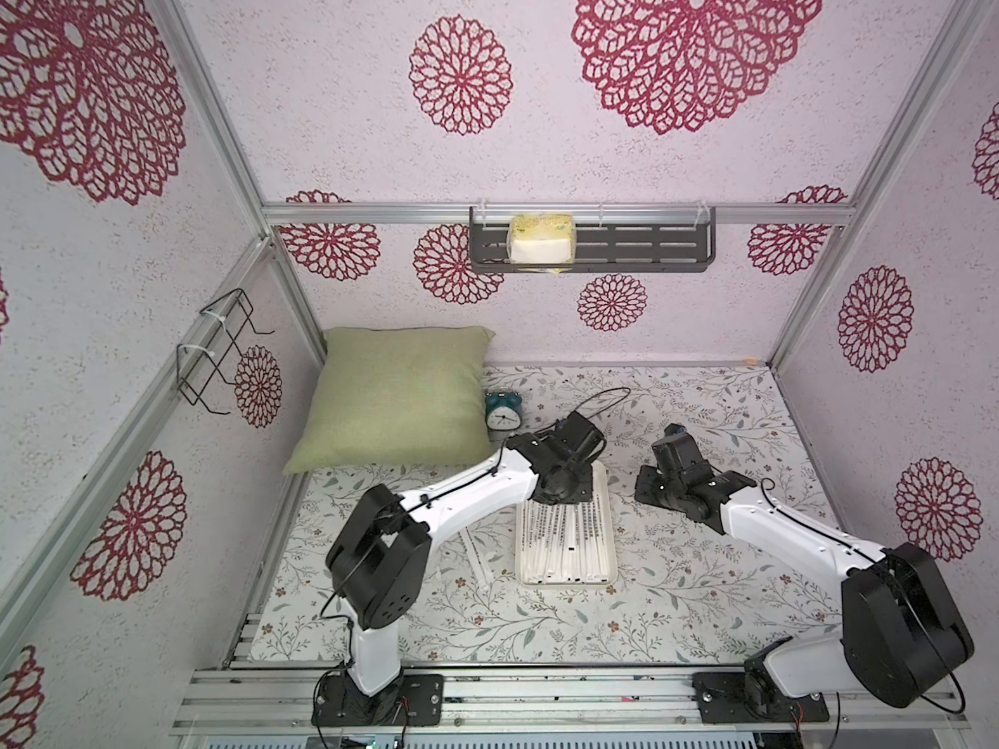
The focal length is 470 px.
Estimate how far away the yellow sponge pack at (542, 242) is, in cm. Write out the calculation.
Physical size ~ 11.4 cm
Edges: (542, 211), (542, 272)
Size in pixels = 272 - 211 = 61 px
Distance from the camera = focal length * physical size / size in pixels = 470 * 11.4 / 61 = 87.8 cm
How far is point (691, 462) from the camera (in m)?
0.694
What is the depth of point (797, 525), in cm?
53.4
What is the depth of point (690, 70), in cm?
78.4
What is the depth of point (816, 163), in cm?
90.4
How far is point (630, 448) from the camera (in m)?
1.077
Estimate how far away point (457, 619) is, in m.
0.836
